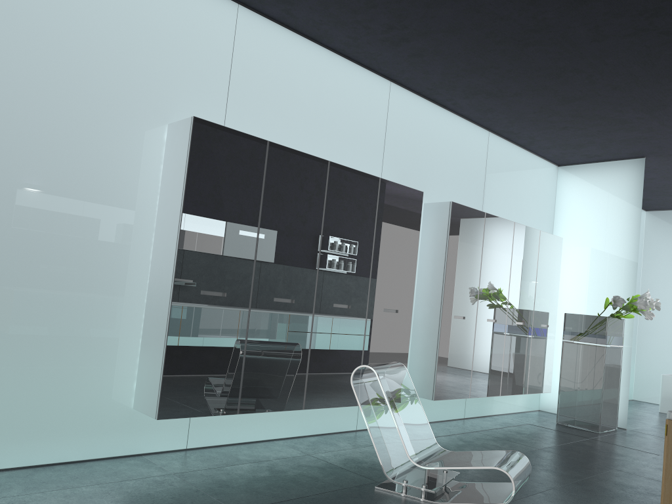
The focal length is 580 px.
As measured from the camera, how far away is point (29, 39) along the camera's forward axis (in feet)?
12.7

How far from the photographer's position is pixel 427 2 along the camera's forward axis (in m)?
4.67

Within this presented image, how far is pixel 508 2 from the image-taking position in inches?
180

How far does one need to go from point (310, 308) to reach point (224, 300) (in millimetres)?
886

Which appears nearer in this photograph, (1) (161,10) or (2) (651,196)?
(1) (161,10)

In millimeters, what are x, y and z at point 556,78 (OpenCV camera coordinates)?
(2220, -1878, 5866)

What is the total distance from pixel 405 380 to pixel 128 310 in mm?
2234

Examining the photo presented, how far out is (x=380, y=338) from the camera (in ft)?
18.8

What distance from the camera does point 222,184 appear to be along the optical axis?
4456mm

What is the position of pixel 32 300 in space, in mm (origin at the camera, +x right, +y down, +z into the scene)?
(-2046, 244, 3922)

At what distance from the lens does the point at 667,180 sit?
9300mm

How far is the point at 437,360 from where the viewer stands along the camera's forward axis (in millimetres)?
6393

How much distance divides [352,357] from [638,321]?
8.44 meters

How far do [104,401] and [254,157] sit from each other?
85.6 inches

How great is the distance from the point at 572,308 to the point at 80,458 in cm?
701

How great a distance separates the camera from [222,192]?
14.6ft

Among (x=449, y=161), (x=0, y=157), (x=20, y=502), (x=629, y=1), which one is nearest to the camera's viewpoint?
(x=20, y=502)

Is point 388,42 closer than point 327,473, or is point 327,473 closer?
point 327,473

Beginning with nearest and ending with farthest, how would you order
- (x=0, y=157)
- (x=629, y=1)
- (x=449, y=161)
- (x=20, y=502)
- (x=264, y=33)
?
(x=20, y=502) < (x=0, y=157) < (x=629, y=1) < (x=264, y=33) < (x=449, y=161)

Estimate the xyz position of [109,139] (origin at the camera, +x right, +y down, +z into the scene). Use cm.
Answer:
(-165, -92, 426)

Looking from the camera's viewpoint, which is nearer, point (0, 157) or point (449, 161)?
point (0, 157)

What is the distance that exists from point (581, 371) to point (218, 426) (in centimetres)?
502

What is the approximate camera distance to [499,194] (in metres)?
7.91
